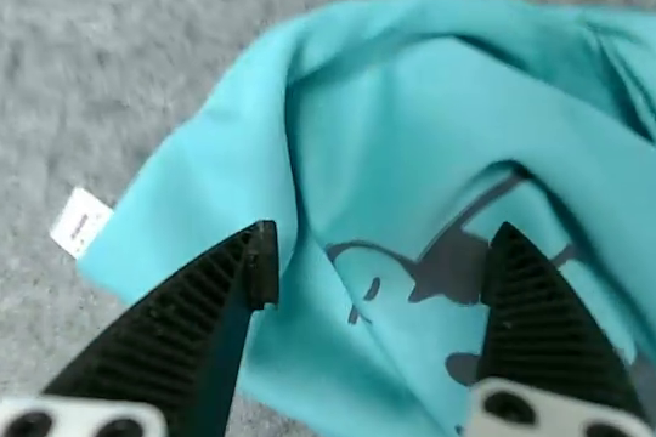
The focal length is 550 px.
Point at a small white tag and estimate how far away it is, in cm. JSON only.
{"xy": [80, 223], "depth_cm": 15.6}
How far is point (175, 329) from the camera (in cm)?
9.3
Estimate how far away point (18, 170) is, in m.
0.153
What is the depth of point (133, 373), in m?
0.083
